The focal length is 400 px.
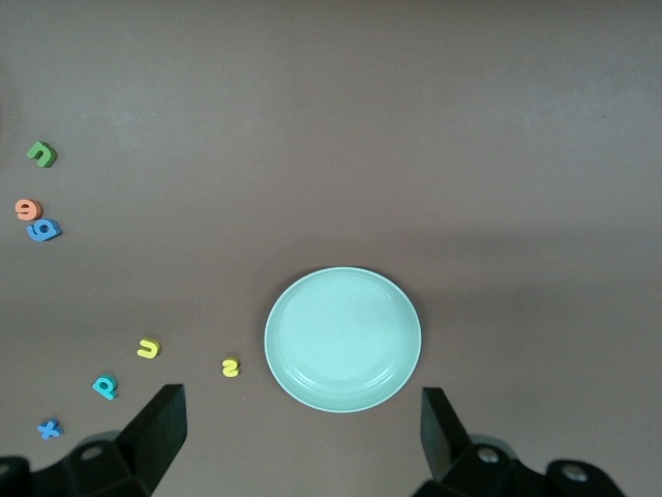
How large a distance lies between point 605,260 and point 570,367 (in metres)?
0.15

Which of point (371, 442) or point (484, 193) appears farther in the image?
point (371, 442)

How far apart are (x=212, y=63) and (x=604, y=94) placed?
1.504ft

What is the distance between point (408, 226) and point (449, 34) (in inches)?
8.80

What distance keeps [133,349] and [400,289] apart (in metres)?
0.36

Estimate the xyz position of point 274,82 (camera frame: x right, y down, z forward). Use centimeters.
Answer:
(-6.8, -19.4, 46.1)

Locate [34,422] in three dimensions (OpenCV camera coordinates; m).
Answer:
(-0.416, 0.240, 0.552)

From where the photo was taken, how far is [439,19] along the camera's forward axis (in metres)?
0.45

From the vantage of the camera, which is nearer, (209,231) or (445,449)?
(445,449)

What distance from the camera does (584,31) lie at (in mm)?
452

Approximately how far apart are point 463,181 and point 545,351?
256 mm

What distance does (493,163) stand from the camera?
48.1 centimetres

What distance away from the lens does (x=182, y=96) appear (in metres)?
0.46

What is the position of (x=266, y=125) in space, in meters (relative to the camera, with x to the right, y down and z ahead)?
(-0.079, -0.146, 0.471)

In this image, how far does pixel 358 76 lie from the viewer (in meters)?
0.46

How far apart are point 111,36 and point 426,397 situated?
1.685ft

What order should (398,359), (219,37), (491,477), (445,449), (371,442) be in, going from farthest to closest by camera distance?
(371,442), (398,359), (219,37), (445,449), (491,477)

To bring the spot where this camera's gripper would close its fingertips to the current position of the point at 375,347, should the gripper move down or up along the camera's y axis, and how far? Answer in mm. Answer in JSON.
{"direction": "down", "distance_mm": 68}

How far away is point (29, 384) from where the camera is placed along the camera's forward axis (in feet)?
1.77

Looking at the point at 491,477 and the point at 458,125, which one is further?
the point at 458,125

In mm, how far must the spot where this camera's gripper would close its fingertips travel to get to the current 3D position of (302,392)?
386

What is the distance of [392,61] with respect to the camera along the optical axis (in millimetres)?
457

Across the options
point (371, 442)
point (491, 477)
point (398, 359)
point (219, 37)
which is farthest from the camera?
point (371, 442)

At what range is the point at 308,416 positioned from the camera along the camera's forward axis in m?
0.55

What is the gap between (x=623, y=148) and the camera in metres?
0.48

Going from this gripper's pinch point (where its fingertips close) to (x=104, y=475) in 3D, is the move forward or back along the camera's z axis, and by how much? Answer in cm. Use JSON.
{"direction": "back", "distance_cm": 6.7}

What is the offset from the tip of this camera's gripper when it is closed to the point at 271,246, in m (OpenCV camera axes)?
(-0.067, -0.064, 0.338)
